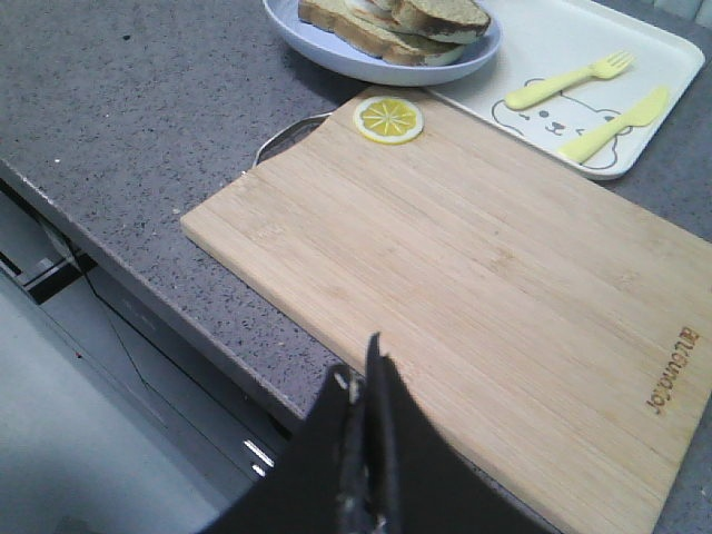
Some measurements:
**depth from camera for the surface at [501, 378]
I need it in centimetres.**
About 31.8 centimetres

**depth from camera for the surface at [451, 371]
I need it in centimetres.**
About 31.9 centimetres

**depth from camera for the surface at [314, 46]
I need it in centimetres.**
About 45.4 centimetres

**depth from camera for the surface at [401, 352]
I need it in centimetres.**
About 32.4 centimetres

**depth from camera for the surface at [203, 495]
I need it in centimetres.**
About 107.5 centimetres

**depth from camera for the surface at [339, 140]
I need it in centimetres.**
About 43.5 centimetres

